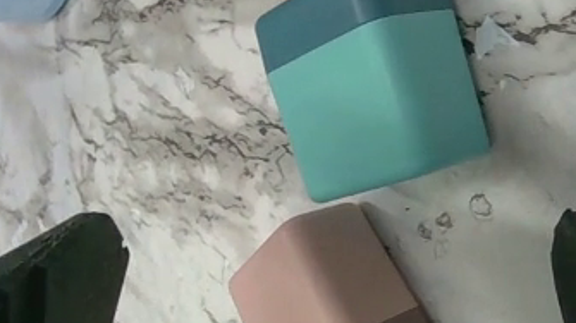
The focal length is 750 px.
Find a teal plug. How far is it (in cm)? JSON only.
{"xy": [368, 73], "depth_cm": 14.8}
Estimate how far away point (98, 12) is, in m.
0.283
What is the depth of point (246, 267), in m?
0.194
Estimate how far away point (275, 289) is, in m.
0.185
